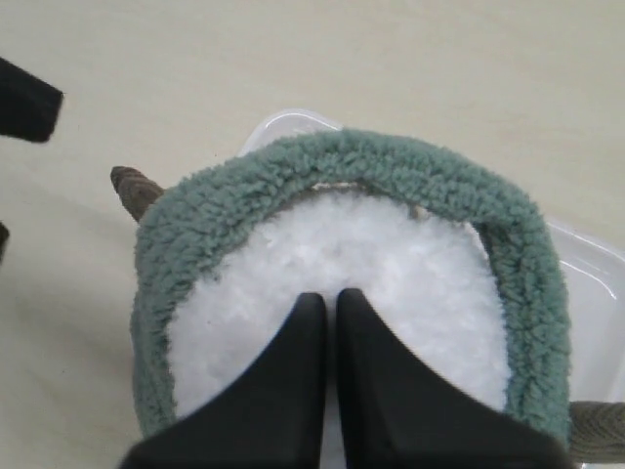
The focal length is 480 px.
Input: How far does the surface at 72,449 lie from the point of view of this shot?
Output: 0.284 metres
Input: How far does the surface at 160,311 lie from the point of view of this shot?
Output: 0.127 metres
Input: How far does the surface at 177,29 lie from the point of view of this shot?
Output: 0.374 metres
Input: How far does the surface at 396,233 lie from the point of view of this shot?
Output: 0.129 metres
Input: How far does the surface at 82,331 lie from the point of view of this shot?
Output: 0.306 metres
Input: How far does the surface at 175,174 lie from the point of view of this shot?
Output: 0.334 metres
Input: Q: distance between the surface at 396,233 and the surface at 175,174?
Output: 0.239 metres
Input: How much distance separates the camera from the surface at 483,273?
Output: 0.133 metres
